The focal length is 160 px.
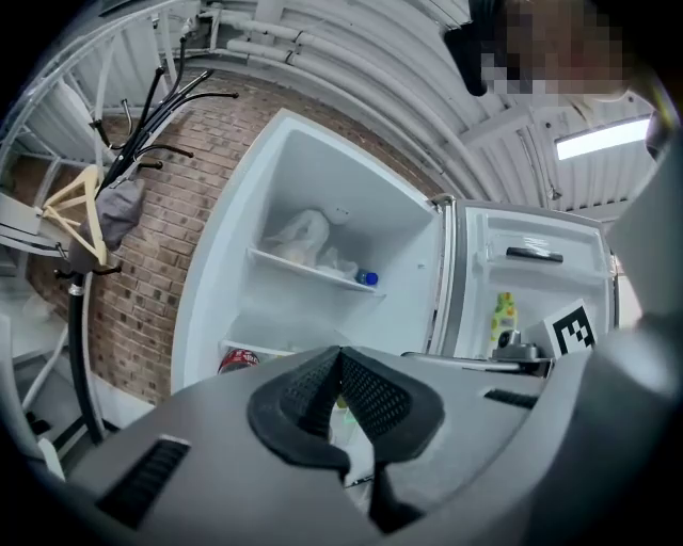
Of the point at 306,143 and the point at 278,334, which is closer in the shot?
the point at 306,143

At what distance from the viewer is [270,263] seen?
1.963ft

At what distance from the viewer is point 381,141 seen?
45.38 inches

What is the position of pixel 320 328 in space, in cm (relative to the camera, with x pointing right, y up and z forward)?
(-9.4, -25.2, 67.9)

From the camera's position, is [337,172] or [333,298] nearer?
[337,172]

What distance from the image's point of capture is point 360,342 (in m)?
0.537

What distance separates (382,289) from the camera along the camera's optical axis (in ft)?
1.704

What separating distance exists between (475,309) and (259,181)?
0.466 metres

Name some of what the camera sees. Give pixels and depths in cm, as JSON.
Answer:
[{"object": "higher shelf", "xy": [308, 271], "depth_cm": 41.1}]

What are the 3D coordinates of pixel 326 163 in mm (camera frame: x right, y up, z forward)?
(-36, 240, 318)

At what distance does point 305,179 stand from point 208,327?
384 millimetres

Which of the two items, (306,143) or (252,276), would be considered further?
(252,276)

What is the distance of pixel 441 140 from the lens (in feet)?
3.344

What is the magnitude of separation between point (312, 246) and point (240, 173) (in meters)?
0.321

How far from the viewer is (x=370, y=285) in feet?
1.754

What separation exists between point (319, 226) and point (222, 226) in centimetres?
32.4

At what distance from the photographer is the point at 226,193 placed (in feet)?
0.622

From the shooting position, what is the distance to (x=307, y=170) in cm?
34.4
